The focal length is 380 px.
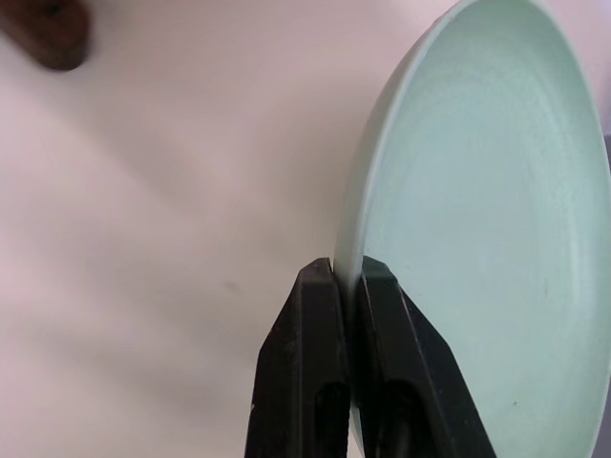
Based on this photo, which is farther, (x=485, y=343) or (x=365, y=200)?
(x=485, y=343)

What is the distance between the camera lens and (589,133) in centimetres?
17.8

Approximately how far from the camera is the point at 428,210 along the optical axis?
12.9 centimetres

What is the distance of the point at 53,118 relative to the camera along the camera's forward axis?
5.32 inches

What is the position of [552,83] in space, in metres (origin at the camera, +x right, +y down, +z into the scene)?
(0.107, -0.063, 0.160)

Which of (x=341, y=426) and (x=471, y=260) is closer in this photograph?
(x=341, y=426)

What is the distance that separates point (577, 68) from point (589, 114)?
26mm

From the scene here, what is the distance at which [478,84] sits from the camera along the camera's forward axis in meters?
0.139

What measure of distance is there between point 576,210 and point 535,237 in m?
0.030

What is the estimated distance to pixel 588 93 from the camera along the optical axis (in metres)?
0.170

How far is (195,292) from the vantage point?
6.19 inches

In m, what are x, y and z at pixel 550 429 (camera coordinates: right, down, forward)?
(0.108, 0.087, 0.163)

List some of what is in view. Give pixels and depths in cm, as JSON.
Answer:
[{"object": "smooth round green plate", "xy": [488, 220], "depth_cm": 15.5}]

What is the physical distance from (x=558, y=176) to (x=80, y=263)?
211 mm

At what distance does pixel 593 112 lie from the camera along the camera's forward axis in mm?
174

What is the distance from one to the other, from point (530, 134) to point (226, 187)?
0.135 meters

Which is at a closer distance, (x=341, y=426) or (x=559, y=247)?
(x=341, y=426)

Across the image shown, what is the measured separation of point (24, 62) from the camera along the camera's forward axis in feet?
0.422
